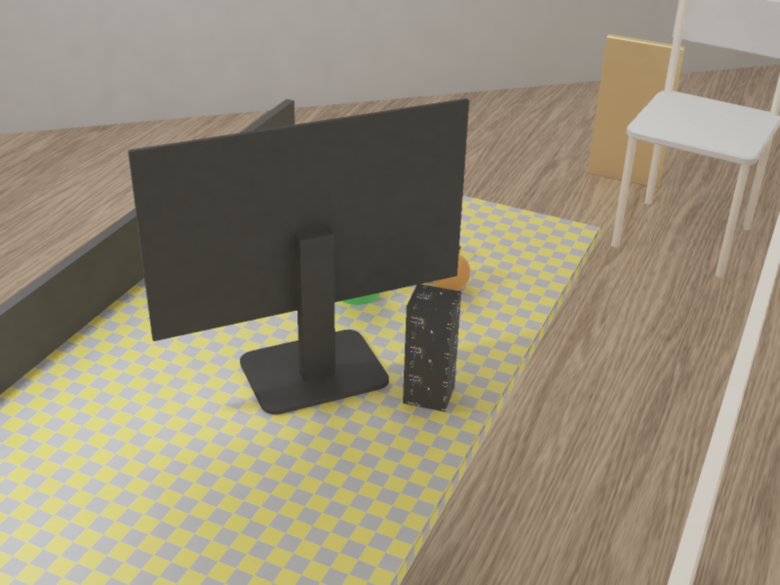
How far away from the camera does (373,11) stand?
458.0 centimetres

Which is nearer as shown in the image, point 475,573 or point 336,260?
point 336,260

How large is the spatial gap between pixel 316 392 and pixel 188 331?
0.766 ft

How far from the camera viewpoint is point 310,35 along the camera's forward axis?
4.56 metres

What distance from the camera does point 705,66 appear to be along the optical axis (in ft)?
17.06

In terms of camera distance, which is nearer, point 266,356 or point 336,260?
point 336,260

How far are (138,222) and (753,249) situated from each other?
2848 mm

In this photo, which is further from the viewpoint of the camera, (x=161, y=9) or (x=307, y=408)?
(x=161, y=9)

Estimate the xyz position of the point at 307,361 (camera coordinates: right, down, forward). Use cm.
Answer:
(-13.4, 11.2, 169.1)

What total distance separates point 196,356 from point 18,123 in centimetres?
304.5

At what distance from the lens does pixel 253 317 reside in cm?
163.5

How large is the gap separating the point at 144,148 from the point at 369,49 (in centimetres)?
338.2

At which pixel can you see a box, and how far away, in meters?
(431, 346), 1.607 meters

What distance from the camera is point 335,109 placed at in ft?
15.50

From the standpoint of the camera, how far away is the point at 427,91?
4.86 m

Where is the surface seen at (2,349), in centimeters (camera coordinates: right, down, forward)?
(-61.7, 9.1, 165.9)

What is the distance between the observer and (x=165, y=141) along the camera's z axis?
440.8 centimetres

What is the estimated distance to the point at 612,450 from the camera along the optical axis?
2.86 meters
